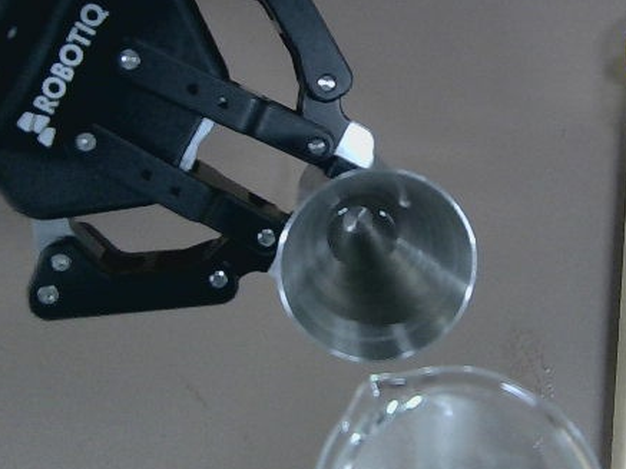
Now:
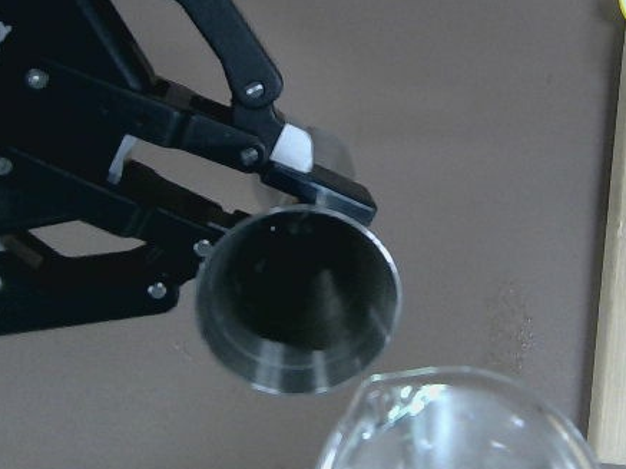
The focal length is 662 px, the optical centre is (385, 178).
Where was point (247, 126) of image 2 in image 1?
[315, 119]
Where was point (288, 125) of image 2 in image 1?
[353, 123]
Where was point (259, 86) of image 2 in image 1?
[331, 81]
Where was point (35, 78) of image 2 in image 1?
[127, 58]
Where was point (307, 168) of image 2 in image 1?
[368, 164]
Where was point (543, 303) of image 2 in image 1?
[561, 353]
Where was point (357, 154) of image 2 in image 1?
hidden
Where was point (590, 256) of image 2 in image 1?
[607, 306]
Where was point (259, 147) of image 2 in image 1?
[326, 139]
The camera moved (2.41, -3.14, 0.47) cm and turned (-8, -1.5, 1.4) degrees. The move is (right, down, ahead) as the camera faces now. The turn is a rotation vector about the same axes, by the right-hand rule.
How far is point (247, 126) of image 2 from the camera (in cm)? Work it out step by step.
Match in image 1: (315, 119)
Lens distortion: small
Without the rotation = (315, 119) rotated by (8, 1.5, -1.4) degrees = (329, 26)
Disparity in y = 26 - 126 = -100 px
Pixels from centre = 26 - 178 = -152 px
Depth = (focal length × move down - pixels from centre × move ahead) / disparity = (662 × (-3.14) - (-152) × 0.47) / (-100) = (-2078.68 - (-71.44)) / (-100) = -2007.24 / (-100) = 20.1 cm
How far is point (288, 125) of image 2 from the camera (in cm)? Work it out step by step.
Match in image 1: (353, 123)
Lens distortion: small
Without the rotation = (353, 123) rotated by (8, 1.5, -1.4) degrees = (367, 29)
Disparity in y = 29 - 125 = -96 px
Pixels from centre = 29 - 178 = -149 px
Depth = (focal length × move down - pixels from centre × move ahead) / disparity = (662 × (-3.14) - (-149) × 0.47) / (-96) = (-2078.68 - (-70.03)) / (-96) = -2008.65 / (-96) = 20.9 cm
